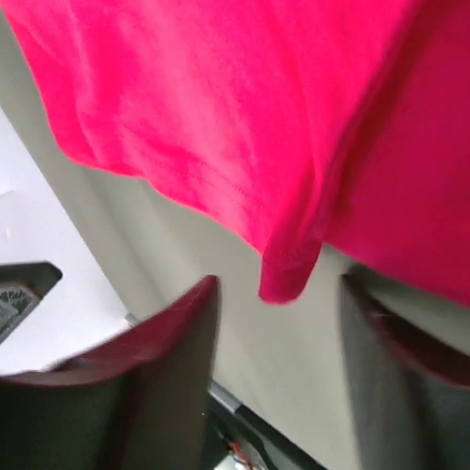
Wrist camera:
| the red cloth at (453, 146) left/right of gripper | right |
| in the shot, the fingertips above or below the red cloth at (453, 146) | below |
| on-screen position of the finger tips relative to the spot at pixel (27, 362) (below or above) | above |
